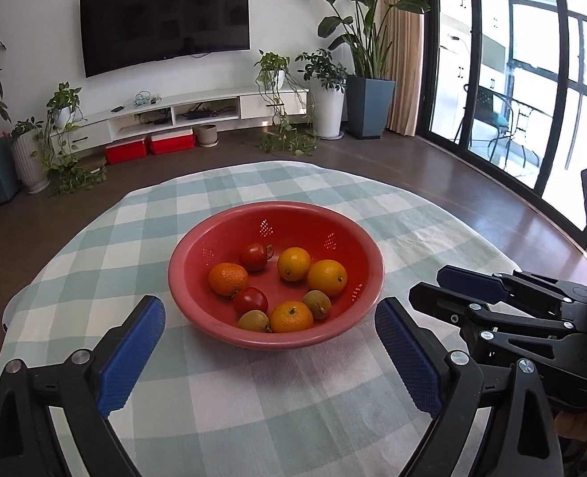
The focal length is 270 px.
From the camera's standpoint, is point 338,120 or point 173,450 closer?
point 173,450

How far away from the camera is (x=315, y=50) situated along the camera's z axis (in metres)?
1.930

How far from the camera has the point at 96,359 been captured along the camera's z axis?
0.062m

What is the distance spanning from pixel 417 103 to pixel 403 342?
8.800ft

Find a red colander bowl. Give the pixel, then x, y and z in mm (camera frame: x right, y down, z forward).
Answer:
[278,208], at (-18, -35, 320)

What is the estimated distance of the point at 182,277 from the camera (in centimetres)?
22.1

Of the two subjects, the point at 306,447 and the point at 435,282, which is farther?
the point at 435,282

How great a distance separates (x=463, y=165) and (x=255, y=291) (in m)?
2.389

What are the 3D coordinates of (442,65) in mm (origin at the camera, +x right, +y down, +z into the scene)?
(1513, -1639, 1988)

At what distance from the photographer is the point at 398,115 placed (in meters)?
2.294

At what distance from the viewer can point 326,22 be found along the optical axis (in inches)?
55.47

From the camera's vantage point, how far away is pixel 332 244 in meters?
0.305

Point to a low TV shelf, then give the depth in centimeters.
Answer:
(189,112), 186.5 centimeters

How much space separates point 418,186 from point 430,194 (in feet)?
0.364

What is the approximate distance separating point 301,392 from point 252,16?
2330 millimetres

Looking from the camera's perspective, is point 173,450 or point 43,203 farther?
point 43,203

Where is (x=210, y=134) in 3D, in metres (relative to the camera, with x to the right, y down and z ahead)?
(-0.636, -0.806, 1.941)

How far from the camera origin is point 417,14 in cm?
160.4

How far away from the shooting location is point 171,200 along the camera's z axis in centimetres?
42.7
